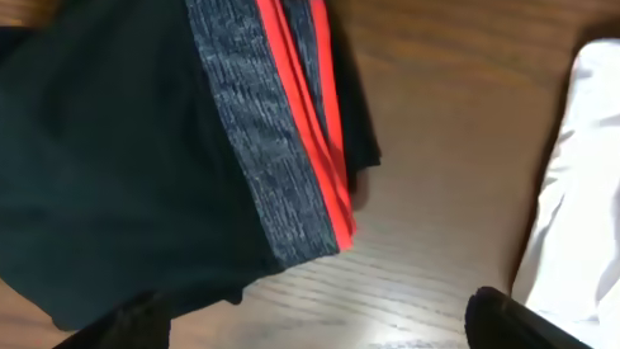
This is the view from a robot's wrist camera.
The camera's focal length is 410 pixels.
**Question:** What depth would a depth sensor at the camera report for the spot at pixel (330, 282)? (in centimetres) Roughly is fine.
**Answer:** 30 cm from the camera.

**Question:** Tell me the distance from the viewpoint to the spot at pixel (288, 184). (in centimetres) Roughly is fine.
**Answer:** Roughly 22 cm from the viewpoint.

**Question:** What distance separates the spot at pixel (47, 183) from the camera? (in centimetres) Roughly is fine.
**Answer:** Close to 21 cm.

**Question:** Find the depth of the shorts at (100, 152). (in centimetres) Roughly is fine.
**Answer:** I'd estimate 21 cm.

**Question:** Check whether the distance from the camera to the spot at pixel (311, 80) exceeds 10 cm. Answer yes or no.
**Answer:** yes

**Question:** The spot at pixel (569, 227) — depth? (in centimetres) Roughly is fine.
**Answer:** 27 cm from the camera.

**Question:** Say the depth of the spot at pixel (62, 241). (in centimetres) Roughly is fine.
**Answer:** 23 cm or so.

